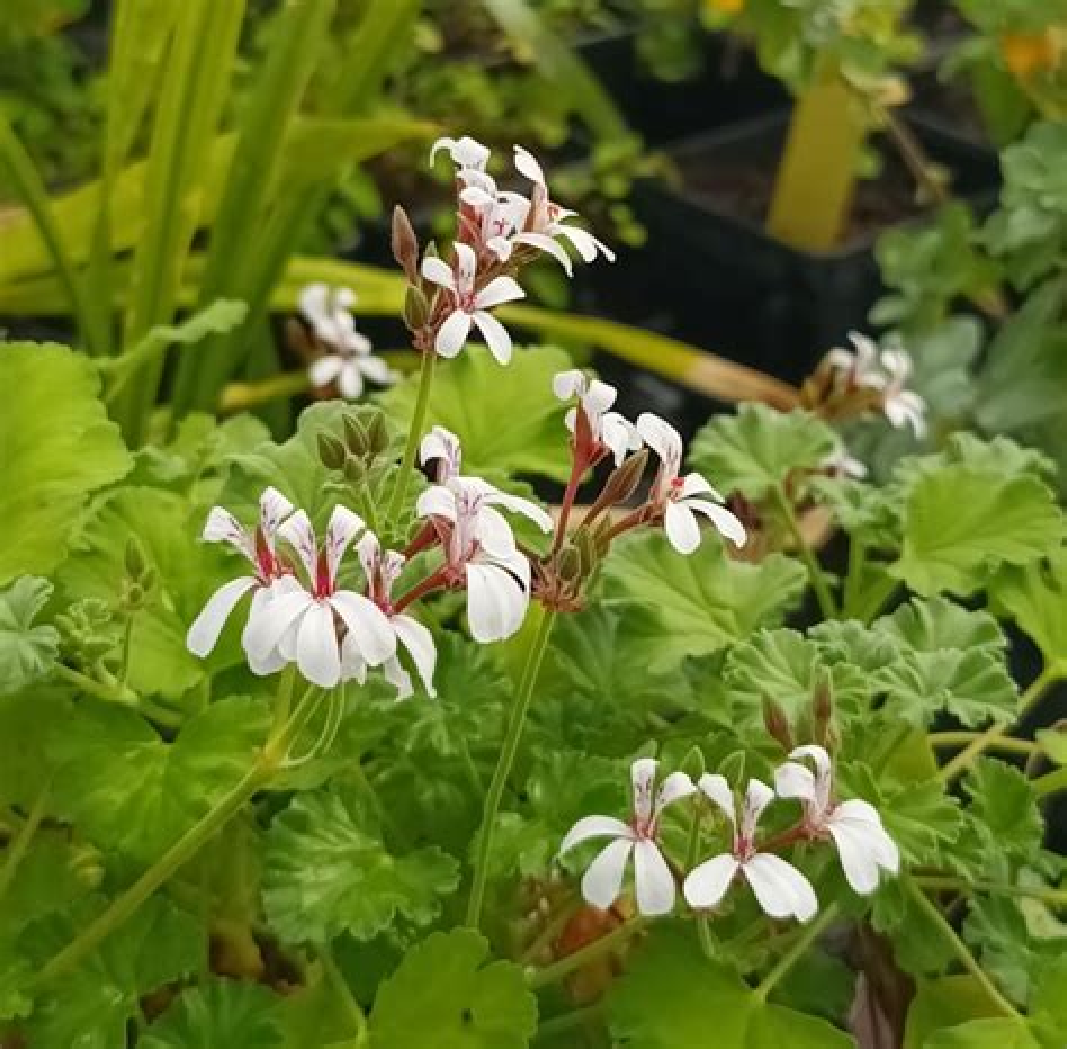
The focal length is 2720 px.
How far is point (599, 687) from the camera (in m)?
0.388
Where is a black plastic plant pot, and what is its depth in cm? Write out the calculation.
Pixel: (748, 264)
Endpoints: (595, 296), (996, 183)
Span in pixels = sqrt((996 - 595)^2 + (296 - 183)^2) = 417 px
Real span: about 10.2 cm
Distance from the camera = focal length * real span / span in pixels = 2720 * 10.2 / 417 = 66.5 cm
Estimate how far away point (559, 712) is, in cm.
38.5
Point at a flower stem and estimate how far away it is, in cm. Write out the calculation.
Pixel: (507, 766)
Endpoints: (467, 921), (545, 608)
Span in pixels = sqrt((545 - 467)^2 + (921 - 608)^2) = 323 px
Real span: about 4.0 cm
Distance from the camera = focal length * real span / span in pixels = 2720 * 4.0 / 323 = 33.7 cm
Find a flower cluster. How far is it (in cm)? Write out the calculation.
Pixel: (741, 849)
Endpoints: (561, 854), (881, 831)
Span in pixels = sqrt((881 - 561)^2 + (854 - 831)^2) = 321 px
Real span: about 3.7 cm
Distance from the camera = focal length * real span / span in pixels = 2720 * 3.7 / 321 = 31.4 cm
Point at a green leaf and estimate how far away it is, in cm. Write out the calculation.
Pixel: (151, 773)
Endpoints: (55, 800), (264, 737)
Span in pixels = sqrt((264 - 55)^2 + (800 - 737)^2) = 218 px
Real span: about 2.8 cm
Distance from the camera = focal length * real span / span in pixels = 2720 * 2.8 / 218 = 34.9 cm
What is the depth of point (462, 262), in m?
0.324
